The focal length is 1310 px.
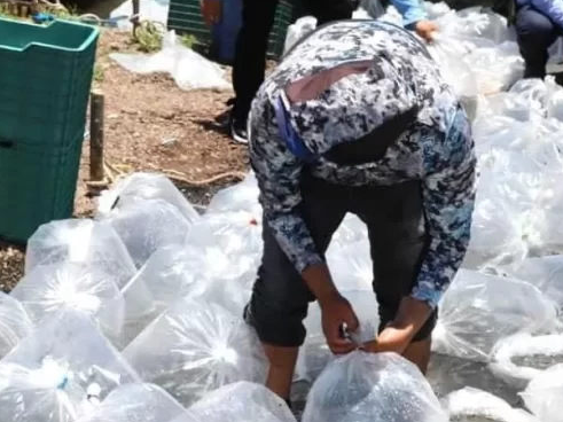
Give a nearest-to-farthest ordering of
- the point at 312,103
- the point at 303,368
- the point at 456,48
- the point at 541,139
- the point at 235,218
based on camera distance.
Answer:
the point at 312,103, the point at 303,368, the point at 235,218, the point at 541,139, the point at 456,48

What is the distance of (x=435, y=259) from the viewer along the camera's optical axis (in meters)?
2.79

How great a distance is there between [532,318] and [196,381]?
101 centimetres

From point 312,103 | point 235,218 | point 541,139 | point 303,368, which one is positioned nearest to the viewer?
point 312,103

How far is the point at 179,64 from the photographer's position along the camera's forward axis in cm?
687

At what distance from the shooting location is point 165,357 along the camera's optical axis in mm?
2995

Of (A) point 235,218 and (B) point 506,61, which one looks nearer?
(A) point 235,218

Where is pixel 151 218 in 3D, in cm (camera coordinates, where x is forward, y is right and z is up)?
(383, -38, -2)

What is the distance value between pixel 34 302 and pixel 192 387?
1.81 ft

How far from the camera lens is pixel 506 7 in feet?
26.4

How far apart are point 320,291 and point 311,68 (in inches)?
22.3

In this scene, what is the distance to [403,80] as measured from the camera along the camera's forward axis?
2464 mm

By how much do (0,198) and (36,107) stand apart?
1.06 feet

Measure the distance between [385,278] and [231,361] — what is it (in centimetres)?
40

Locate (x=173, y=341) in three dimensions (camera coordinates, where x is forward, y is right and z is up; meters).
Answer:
(3.01, -0.25, -0.30)

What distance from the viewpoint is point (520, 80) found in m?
5.99

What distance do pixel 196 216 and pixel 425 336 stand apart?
120 cm

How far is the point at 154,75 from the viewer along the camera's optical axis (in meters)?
6.87

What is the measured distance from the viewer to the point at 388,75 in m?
2.43

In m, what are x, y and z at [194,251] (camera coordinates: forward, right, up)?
(3.54, -0.24, -0.11)

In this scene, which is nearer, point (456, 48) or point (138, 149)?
point (138, 149)

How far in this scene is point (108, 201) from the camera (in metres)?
4.22
